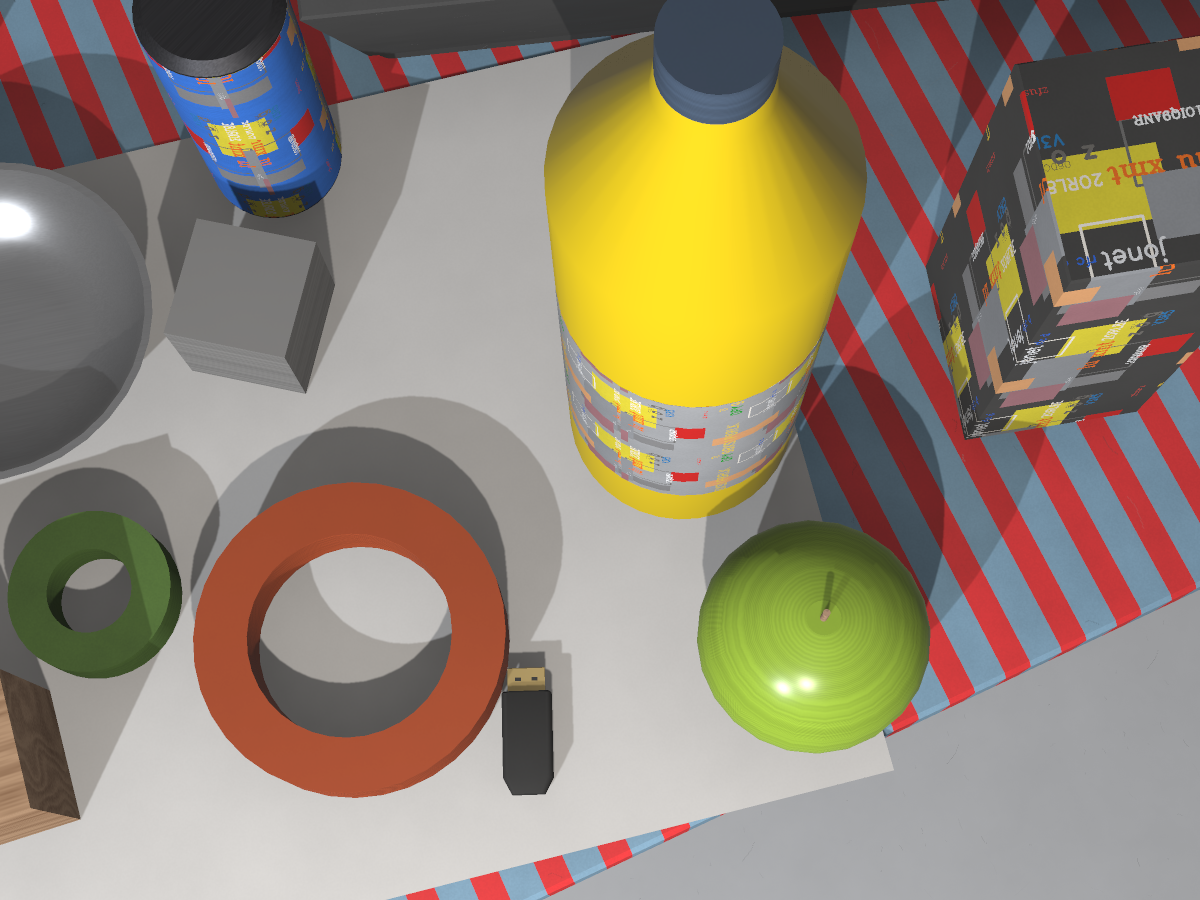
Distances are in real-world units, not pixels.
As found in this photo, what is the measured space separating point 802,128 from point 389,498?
28.4 cm

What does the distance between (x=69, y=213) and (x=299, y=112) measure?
0.117m

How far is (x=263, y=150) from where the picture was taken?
68.4 centimetres

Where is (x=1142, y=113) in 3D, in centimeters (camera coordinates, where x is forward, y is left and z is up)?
(56.4, -16.6, 10.3)

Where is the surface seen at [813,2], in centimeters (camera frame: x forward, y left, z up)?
(71.6, -8.3, 17.4)

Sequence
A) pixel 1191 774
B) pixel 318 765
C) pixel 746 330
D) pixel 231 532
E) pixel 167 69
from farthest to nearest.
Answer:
pixel 1191 774, pixel 231 532, pixel 318 765, pixel 167 69, pixel 746 330

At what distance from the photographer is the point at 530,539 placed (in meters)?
0.713

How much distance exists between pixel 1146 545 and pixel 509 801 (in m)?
0.263

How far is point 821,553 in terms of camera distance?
638mm

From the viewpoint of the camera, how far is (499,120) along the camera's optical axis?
0.759 m

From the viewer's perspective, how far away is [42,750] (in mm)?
666

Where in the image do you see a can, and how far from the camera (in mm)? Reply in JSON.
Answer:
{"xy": [246, 98], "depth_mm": 643}

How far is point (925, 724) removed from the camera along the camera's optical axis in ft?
4.907

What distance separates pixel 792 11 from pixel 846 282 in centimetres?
11.8

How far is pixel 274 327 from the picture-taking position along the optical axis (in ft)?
2.256

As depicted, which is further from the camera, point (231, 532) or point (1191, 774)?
point (1191, 774)

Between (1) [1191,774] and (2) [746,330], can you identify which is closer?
(2) [746,330]

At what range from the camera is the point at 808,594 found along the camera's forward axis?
0.629 m
